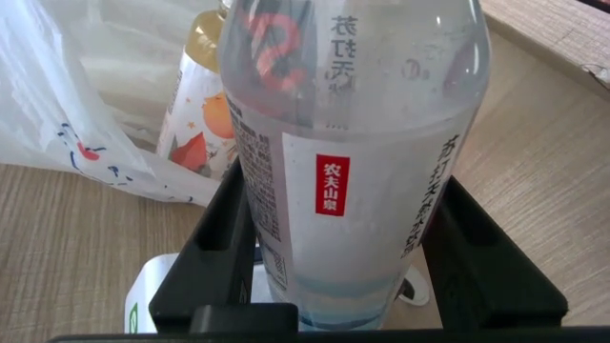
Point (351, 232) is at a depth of 2.9 inches.
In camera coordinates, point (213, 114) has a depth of 9.3 inches.
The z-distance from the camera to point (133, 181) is 8.8 inches.
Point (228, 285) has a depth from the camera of 2.9 inches.
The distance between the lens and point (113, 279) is 8.3 inches.
